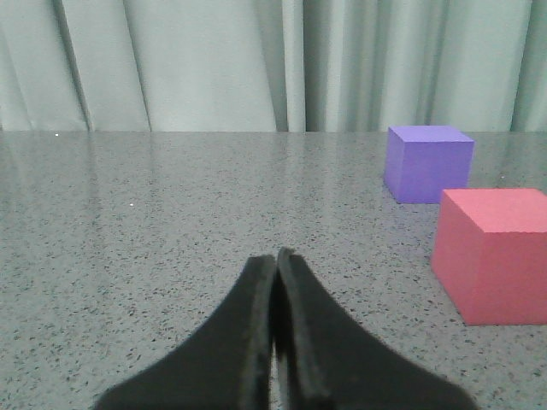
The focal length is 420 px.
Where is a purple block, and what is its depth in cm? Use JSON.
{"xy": [428, 157], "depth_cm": 37.5}
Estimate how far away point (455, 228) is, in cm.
25.3
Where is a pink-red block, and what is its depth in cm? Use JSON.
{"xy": [489, 260], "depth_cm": 22.4}
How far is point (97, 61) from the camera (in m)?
0.61
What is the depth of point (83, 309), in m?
0.26
